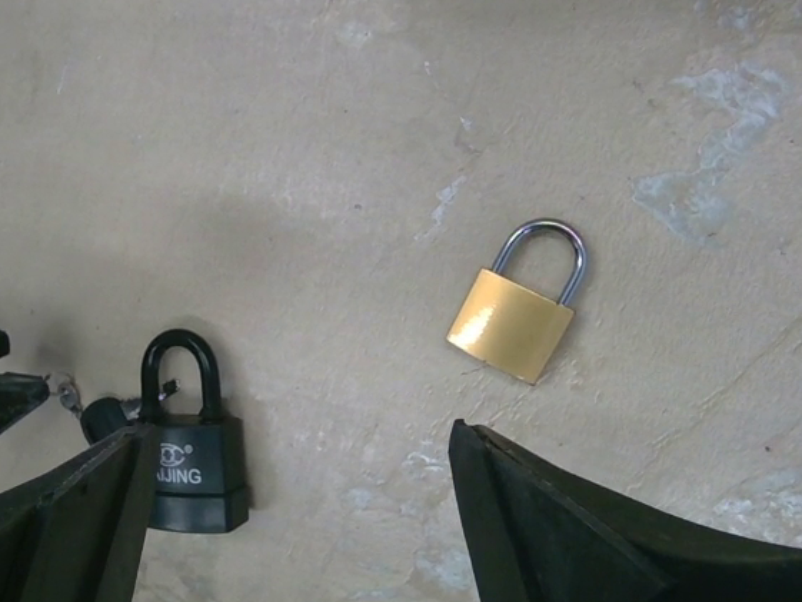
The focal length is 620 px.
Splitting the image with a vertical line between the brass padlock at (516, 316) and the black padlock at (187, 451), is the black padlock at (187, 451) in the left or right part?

left

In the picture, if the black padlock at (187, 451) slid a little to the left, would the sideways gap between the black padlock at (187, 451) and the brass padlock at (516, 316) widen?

yes

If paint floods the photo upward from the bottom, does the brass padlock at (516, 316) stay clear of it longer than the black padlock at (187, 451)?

yes

